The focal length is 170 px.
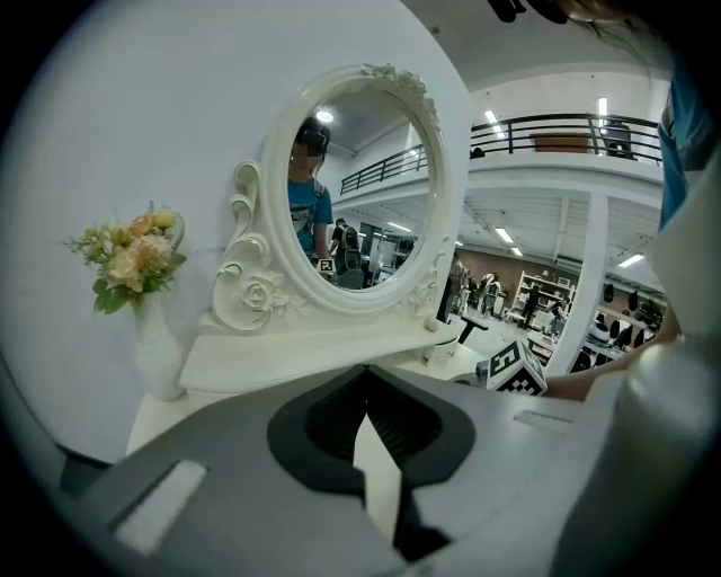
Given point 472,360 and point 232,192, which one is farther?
point 472,360

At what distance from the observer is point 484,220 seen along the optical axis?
3408 millimetres

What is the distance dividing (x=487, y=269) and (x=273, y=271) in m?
5.620

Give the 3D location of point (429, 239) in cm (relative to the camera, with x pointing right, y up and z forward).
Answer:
(22.3, 15.1, 53.3)

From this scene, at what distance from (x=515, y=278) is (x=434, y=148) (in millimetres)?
5463

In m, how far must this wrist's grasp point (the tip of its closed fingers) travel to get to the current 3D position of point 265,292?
0.260

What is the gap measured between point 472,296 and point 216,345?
5634mm

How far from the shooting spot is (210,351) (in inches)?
9.09

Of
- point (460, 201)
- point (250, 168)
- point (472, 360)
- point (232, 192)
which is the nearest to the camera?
point (250, 168)

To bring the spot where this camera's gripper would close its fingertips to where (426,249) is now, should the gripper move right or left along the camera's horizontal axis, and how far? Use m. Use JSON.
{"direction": "right", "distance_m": 0.201}

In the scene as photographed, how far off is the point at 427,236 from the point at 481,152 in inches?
122.11

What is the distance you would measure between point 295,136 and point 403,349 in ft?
1.707

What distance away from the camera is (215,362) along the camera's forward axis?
0.703 feet

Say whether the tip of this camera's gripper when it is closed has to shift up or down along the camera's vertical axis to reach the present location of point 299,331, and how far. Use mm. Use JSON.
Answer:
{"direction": "down", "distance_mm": 53}

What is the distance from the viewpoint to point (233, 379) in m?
0.199

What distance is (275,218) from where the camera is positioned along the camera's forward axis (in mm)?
268

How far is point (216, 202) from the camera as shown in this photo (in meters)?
0.236

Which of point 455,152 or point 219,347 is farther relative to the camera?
point 455,152

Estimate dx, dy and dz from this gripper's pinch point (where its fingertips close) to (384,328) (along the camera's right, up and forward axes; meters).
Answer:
(0.057, -0.074, 0.377)

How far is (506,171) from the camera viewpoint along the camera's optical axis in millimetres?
1643

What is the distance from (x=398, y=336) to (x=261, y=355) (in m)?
0.335

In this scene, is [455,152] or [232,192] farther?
[455,152]

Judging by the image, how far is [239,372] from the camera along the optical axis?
215mm

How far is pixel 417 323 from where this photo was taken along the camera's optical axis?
1.839ft

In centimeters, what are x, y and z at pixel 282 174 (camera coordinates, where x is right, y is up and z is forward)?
(-14.1, 19.5, 25.2)

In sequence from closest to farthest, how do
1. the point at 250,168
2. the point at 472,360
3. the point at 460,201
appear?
the point at 250,168 < the point at 472,360 < the point at 460,201

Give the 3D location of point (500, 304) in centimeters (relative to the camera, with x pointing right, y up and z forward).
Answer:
(407.2, -58.9, 420.4)
